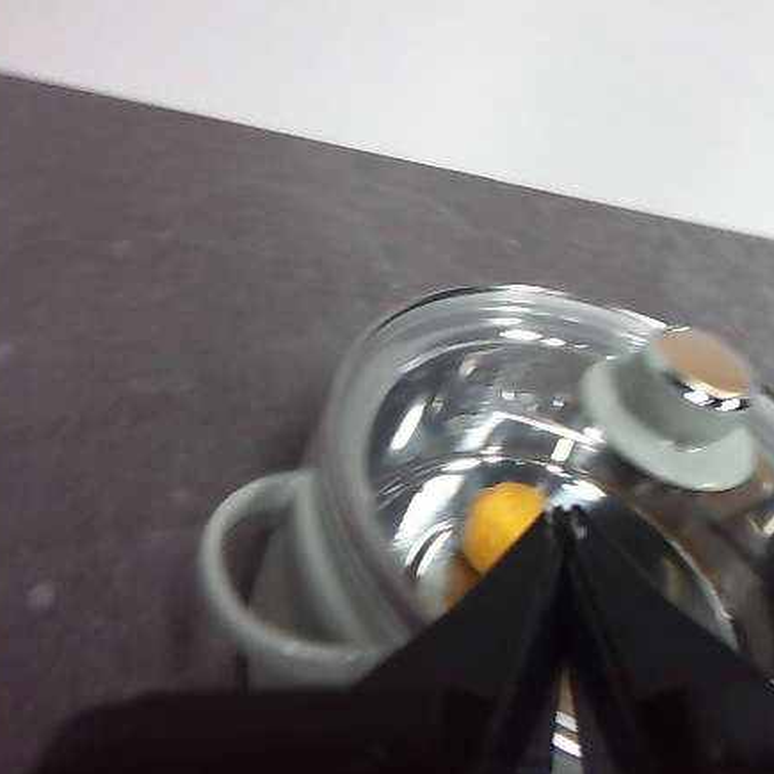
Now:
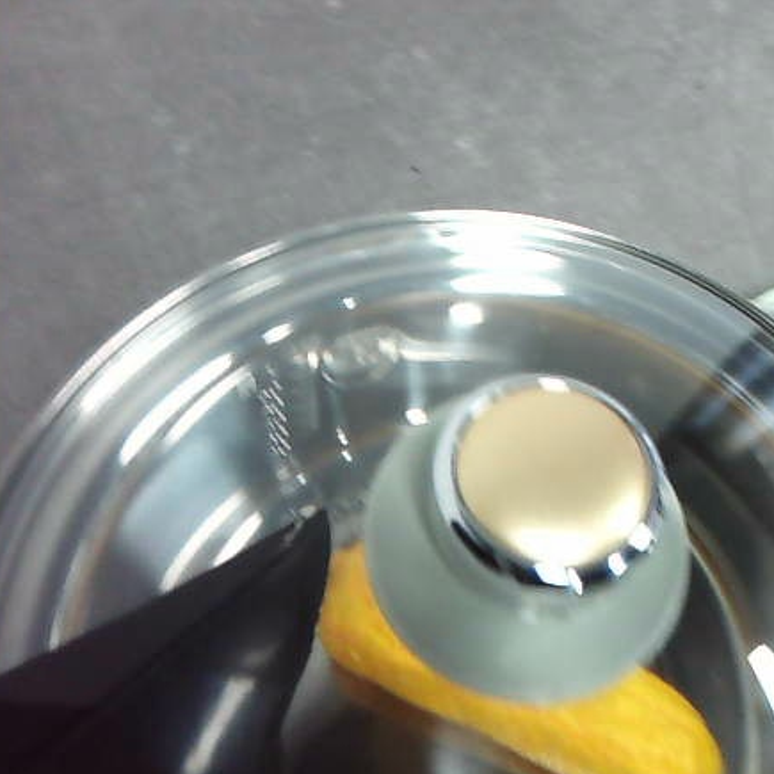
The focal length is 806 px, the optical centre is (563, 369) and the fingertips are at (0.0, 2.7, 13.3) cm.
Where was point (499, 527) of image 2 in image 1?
[683, 374]
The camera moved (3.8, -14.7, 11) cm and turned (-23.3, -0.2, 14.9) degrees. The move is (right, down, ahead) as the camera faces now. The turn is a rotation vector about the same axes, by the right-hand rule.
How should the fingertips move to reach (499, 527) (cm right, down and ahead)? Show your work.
Match in image 1: (683, 374)
Lens distortion: small
With the camera's turn undone = (683, 374) rotated by (23.3, 0.2, -14.9) degrees = (649, -4)
Shift in y = -4 - 527 = -531 px
Pixels from centre = -4 - 369 = -373 px
Depth = (focal length · move down - pixels from centre · move ahead) / shift = (806 · (-14.7) - (-373) · 11) / (-531) = (-11848.2 - (-4103)) / (-531) = -7745.2 / (-531) = 14.6 cm
Right of the camera = (x - centre x) · depth / focal length = (499 - 563) · 14.6 / 806 = -1.2 cm
Down from the camera = (y - centre y) · depth / focal length = (527 - 369) · 14.6 / 806 = 2.9 cm
Offset = (right, down, depth) - fingertips = (-1.2, 2.9, 14.6) - (0.0, 2.7, 13.3) = (-1.2, 0.2, 1.3) cm
If I closed now, would that point be between the fingertips? maybe
